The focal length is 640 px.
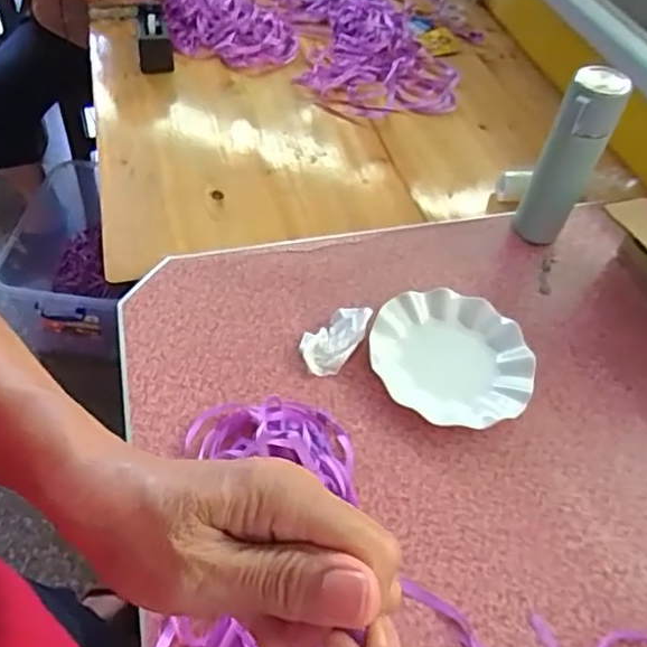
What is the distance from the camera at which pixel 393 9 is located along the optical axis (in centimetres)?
127.3

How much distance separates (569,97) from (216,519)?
2.281ft

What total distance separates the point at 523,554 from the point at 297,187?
0.613m

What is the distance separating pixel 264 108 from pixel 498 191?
437mm

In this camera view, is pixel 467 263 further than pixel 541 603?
Yes

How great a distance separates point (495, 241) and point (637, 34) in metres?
0.493

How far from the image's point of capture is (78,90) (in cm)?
157.0

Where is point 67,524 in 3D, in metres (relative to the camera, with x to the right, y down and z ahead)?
(-0.098, 0.075, 0.243)

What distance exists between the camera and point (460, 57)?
4.077ft

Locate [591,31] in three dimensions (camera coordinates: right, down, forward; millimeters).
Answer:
(468, -520, 1108)

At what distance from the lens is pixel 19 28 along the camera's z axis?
1.529 m

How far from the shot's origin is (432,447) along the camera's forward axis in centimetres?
70.0

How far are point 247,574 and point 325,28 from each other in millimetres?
1284

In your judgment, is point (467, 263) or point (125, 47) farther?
point (125, 47)

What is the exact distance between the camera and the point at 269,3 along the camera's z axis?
4.344ft

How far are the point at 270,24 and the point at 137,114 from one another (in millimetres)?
335

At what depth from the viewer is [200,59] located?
3.797ft

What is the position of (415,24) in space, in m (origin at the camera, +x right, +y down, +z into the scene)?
(0.184, -0.617, 1.260)

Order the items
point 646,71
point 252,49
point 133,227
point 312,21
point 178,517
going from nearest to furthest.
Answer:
point 178,517, point 133,227, point 646,71, point 252,49, point 312,21

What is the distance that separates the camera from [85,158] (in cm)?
163.6

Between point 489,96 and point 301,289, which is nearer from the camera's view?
point 301,289

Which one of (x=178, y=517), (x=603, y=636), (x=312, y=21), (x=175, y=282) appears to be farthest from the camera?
(x=312, y=21)

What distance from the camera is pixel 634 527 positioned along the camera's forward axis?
668 mm
